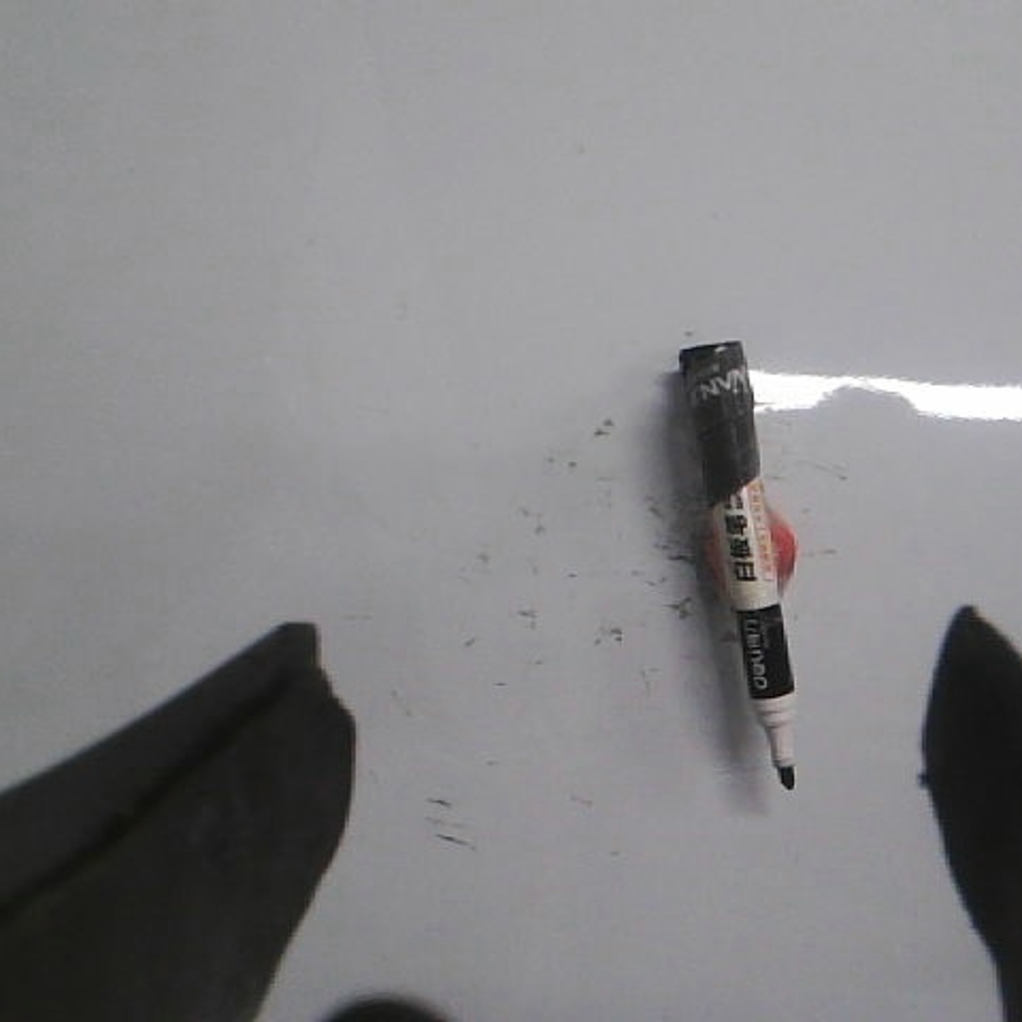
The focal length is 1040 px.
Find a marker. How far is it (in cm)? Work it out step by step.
Location: (714, 367)
Edges: (710, 346), (794, 772)
Size in pixels = sqrt((794 - 710)**2 + (772 - 346)**2) = 434 px
Real size ~ 13.6 cm
Depth = focal length * real size / size in pixels = 1040 * 13.6 / 434 = 32.6 cm
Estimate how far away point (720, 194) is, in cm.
34.0
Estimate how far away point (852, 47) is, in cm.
33.7
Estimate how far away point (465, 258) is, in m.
0.341
